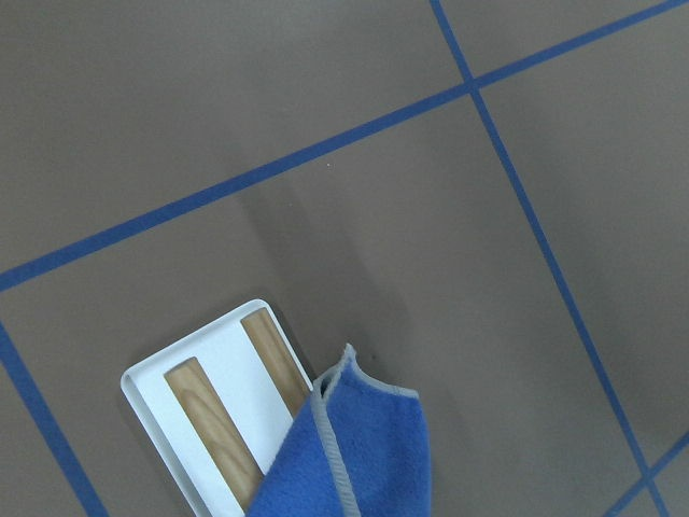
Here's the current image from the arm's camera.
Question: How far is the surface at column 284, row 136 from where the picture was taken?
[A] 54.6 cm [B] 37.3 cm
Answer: [B] 37.3 cm

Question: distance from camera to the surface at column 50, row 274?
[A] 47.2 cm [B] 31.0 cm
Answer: [B] 31.0 cm

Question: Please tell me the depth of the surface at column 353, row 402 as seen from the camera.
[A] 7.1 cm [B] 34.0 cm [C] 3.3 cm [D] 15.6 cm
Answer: [B] 34.0 cm

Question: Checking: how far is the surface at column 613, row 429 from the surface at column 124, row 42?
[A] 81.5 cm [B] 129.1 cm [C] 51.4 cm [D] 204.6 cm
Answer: [C] 51.4 cm

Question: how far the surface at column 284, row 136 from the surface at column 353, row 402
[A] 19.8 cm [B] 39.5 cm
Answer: [A] 19.8 cm

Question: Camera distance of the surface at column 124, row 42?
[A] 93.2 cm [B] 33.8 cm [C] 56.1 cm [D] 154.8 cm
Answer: [B] 33.8 cm

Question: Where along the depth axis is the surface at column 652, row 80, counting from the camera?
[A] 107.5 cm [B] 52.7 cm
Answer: [B] 52.7 cm

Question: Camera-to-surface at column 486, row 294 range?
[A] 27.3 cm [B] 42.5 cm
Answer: [B] 42.5 cm

